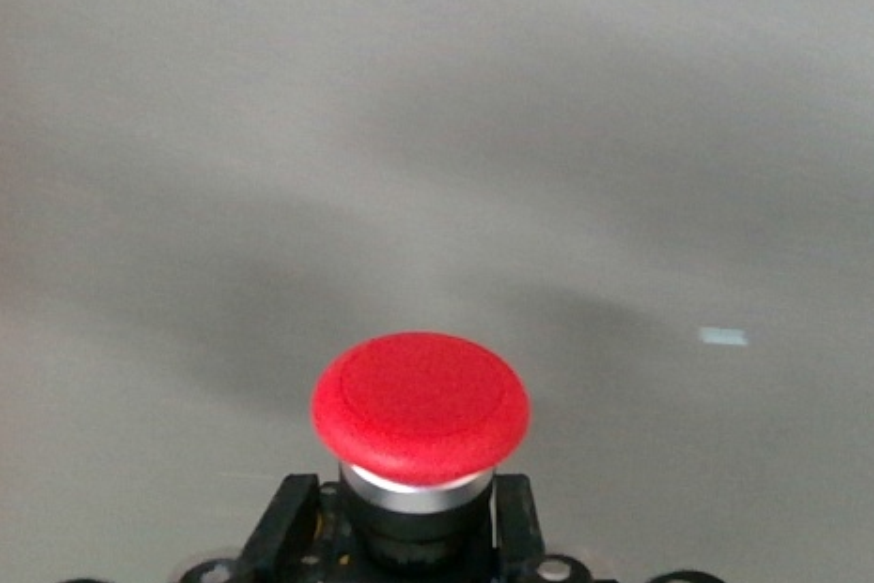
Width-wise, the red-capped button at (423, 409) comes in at 1.5 inches.
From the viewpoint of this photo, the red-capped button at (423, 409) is 4.9 inches away.
